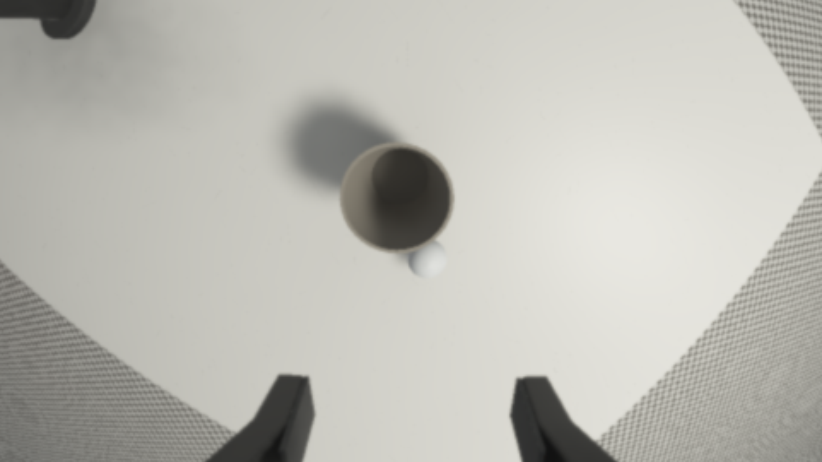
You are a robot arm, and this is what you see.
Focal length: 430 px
With respect to the fingers, the ball seen at column 428, row 260 is located on the right.
The left/right gap between the gripper fingers and point column 260, row 344 measures 19 cm to the left.
The left-right offset of point column 467, row 187 with respect to the end effector is 5 cm to the right.
